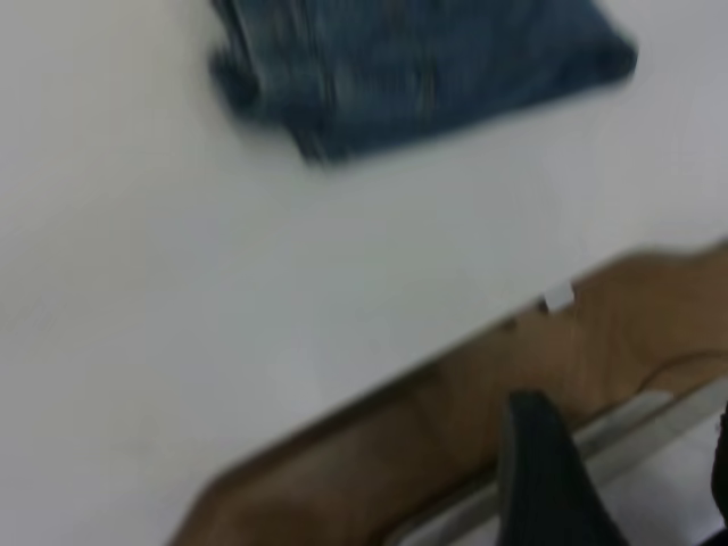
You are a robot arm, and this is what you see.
The vector from pixel column 681, row 228 to the pants at column 420, row 69 has a length of 21.8 cm.
The actual distance between pixel column 151, row 503 and pixel column 553, row 77 is close to 39.5 cm.
The pants at column 420, row 69 appear at a camera distance of 48.0 cm.
In the depth comparison of pixel column 553, row 77 and pixel column 151, row 503, the closer one is pixel column 151, row 503.
As far as I can tell, pixel column 346, row 154 is 48.8 cm from the camera.
The z-distance from the camera to pixel column 681, row 228 is 50.3 cm.
